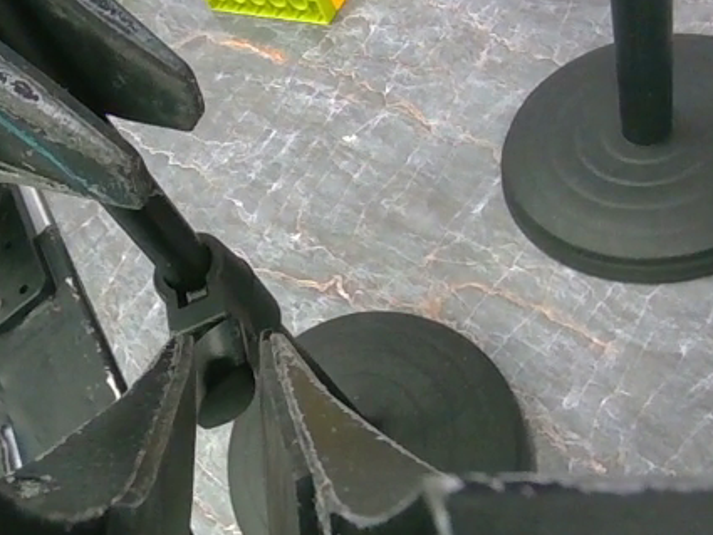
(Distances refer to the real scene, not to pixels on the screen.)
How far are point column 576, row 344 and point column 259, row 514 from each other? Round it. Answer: 14 cm
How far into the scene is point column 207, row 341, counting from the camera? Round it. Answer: 16 cm
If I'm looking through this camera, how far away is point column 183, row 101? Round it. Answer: 12 cm
